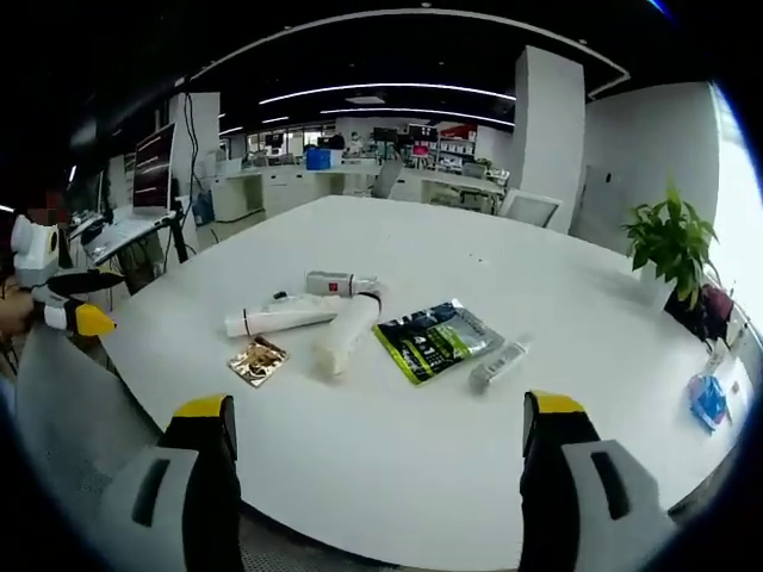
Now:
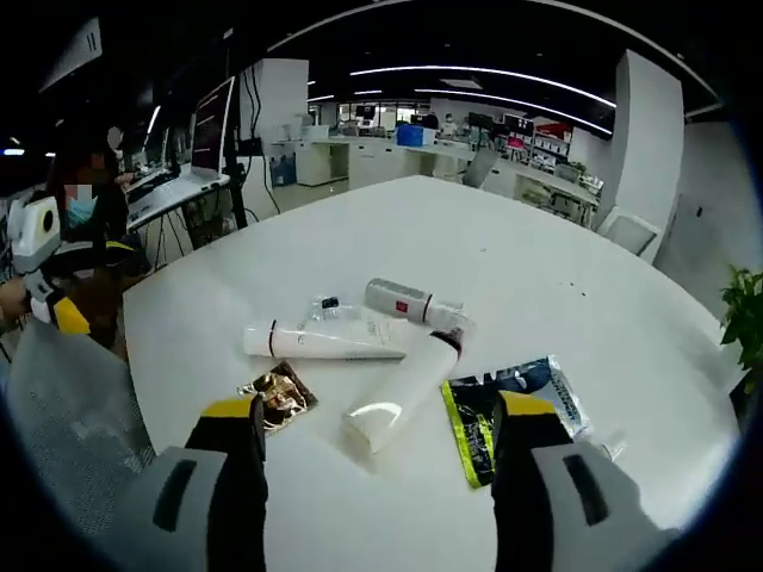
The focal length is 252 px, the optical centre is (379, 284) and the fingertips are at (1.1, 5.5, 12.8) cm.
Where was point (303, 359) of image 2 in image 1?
[271, 332]
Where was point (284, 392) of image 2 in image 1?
[264, 355]
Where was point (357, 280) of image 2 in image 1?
[296, 277]
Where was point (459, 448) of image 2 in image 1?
[398, 363]
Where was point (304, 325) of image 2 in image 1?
[267, 308]
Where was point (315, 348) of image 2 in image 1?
[279, 321]
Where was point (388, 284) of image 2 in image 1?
[321, 273]
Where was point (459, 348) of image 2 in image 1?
[380, 302]
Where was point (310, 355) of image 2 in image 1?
[276, 328]
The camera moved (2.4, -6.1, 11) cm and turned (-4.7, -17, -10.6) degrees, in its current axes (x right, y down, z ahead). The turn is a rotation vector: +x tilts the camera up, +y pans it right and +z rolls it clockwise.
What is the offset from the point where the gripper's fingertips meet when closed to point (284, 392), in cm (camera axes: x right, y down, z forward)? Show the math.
Match in image 1: (264, 355)
Lens distortion: too large to triangulate
Estimated depth ≈ 21.5 cm
Right of the camera ≈ -9.2 cm
Down from the camera ≈ 10.4 cm
From the fingertips = (right, down, depth) − fingertips = (-9.2, 10.4, 21.5) − (1.1, 5.5, 12.8) = (-10.3, 4.9, 8.7) cm
Is that point where the fingertips would close? no
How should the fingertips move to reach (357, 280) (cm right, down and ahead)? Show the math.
Match in image 1: (296, 277)
Lens distortion: small
With the camera's turn undone = (296, 277) rotated by (4.7, 17, 10.6) degrees = (377, 249)
Parallax in y = 249 − 280 = -31 px
Pixels from centre = 249 − 284 = -35 px
Depth = (focal length × move down − pixels from centre × move ahead) ÷ parallax = (252 × (-6.1) − (-35) × 11) ÷ (-31) = (-1537.2 − (-385)) ÷ (-31) = -1152.2 ÷ (-31) = 37.2 cm
Right of the camera = (x − centre x) × depth ÷ focal length = (357 − 379) × 37.2 ÷ 252 = -3.2 cm
Down from the camera = (y − centre y) × depth ÷ focal length = (280 − 284) × 37.2 ÷ 252 = -0.6 cm
From the fingertips = (right, down, depth) − fingertips = (-3.2, -0.6, 37.2) − (1.1, 5.5, 12.8) = (-4.3, -6.1, 24.4) cm
Is that point where the fingertips would close? no
